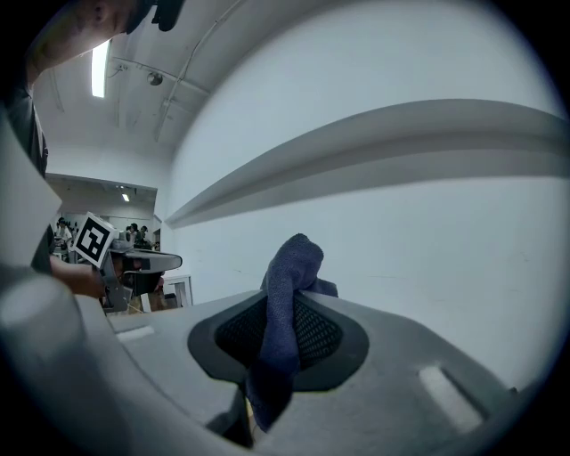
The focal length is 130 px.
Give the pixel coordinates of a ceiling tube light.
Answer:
(99, 61)

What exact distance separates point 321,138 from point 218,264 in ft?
3.181

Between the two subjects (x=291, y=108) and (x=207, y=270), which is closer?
(x=291, y=108)

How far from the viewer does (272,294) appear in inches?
3.61

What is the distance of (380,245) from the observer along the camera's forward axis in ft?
1.152

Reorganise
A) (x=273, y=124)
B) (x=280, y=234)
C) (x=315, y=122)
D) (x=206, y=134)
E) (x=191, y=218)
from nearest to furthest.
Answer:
(x=315, y=122)
(x=273, y=124)
(x=280, y=234)
(x=206, y=134)
(x=191, y=218)

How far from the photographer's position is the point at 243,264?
2.386ft

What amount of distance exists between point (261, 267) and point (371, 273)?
478mm

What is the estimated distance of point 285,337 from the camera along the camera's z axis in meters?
0.086

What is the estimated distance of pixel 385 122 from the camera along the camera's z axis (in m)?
0.258

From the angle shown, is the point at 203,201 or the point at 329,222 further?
the point at 203,201

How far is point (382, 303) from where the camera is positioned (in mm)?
328

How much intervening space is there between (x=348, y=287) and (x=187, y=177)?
142.5 centimetres

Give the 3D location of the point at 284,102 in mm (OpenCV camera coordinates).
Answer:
(9, -459, 400)

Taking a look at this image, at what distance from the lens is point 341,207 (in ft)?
1.414

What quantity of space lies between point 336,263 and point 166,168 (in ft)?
10.197

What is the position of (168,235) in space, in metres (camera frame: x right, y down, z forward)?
(-2.109, 0.191, 2.061)

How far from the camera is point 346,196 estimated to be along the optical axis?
1.387ft
